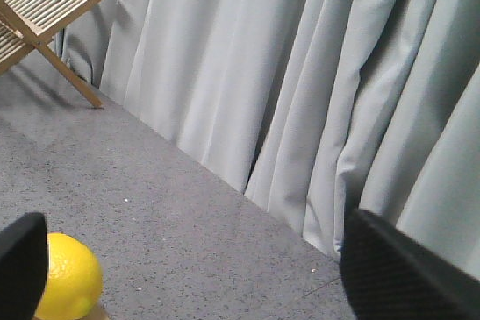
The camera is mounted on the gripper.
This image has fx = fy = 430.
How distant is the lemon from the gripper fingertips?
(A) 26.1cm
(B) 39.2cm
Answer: A
